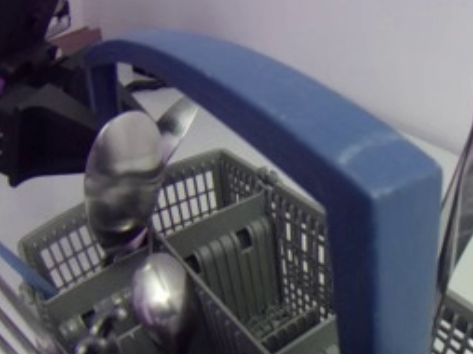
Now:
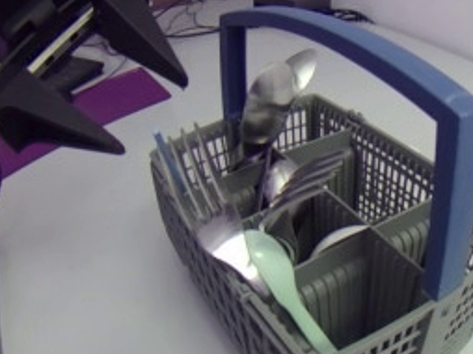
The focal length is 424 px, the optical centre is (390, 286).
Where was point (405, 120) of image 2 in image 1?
hidden
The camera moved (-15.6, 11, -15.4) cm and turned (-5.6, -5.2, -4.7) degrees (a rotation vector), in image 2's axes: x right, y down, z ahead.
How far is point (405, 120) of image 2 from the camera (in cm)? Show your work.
In image 1: hidden, so can't triangulate
Estimated depth ≈ 55.7 cm
